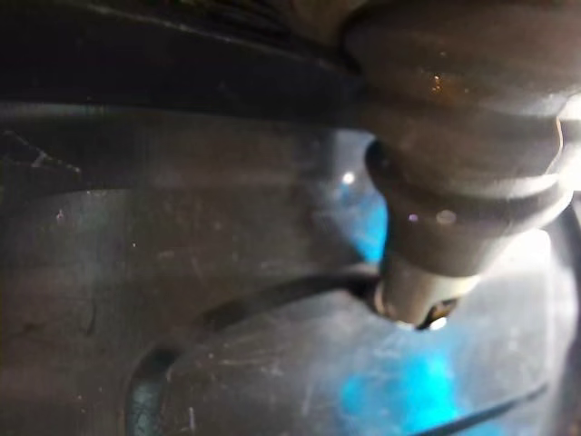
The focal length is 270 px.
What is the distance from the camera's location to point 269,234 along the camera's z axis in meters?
0.101

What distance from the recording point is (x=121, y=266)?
0.085 metres

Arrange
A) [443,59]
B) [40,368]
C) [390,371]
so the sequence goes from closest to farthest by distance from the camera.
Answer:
[443,59]
[40,368]
[390,371]

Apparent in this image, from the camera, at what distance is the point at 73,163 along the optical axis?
0.079m

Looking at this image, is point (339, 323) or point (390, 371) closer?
point (339, 323)

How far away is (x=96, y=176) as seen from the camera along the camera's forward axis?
0.266ft

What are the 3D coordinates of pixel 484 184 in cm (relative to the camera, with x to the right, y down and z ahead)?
(4.4, -1.0, 6.6)

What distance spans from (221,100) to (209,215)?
3.7 centimetres

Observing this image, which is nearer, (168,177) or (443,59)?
(443,59)

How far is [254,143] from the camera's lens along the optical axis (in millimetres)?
97

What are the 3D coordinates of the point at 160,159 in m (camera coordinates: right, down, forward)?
(-0.044, -0.021, 0.086)

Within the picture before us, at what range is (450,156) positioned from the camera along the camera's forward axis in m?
0.064

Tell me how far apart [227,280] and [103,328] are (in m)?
0.039

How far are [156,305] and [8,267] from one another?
39 mm

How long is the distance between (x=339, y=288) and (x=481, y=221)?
5.8 centimetres

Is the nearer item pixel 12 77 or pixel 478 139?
pixel 478 139

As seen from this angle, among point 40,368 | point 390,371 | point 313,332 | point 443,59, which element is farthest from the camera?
point 390,371

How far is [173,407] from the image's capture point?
91mm

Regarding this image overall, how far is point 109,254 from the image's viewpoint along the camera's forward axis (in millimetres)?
83

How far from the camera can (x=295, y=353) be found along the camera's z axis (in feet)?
0.348

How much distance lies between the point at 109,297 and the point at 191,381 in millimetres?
39

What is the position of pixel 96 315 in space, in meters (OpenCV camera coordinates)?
(-0.061, 0.027, 0.083)

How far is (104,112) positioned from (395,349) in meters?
0.148
